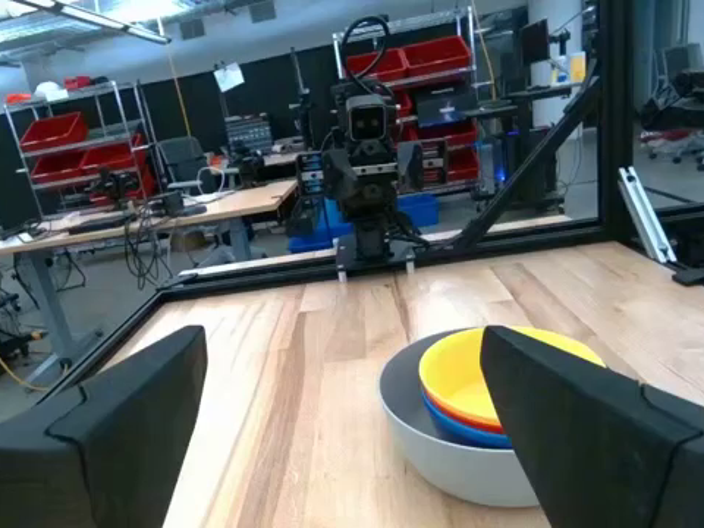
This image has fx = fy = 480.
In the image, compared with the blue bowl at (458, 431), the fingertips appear higher.
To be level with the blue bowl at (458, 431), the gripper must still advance 0.155 m.
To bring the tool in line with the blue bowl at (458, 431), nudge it right.
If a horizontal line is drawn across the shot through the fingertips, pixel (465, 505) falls below it.
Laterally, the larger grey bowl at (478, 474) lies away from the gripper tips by 0.094 m right.
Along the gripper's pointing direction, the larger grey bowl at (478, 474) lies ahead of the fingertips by 0.129 m.
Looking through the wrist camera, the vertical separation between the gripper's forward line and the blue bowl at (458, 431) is 0.149 m down.
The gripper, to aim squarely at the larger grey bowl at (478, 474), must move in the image down.
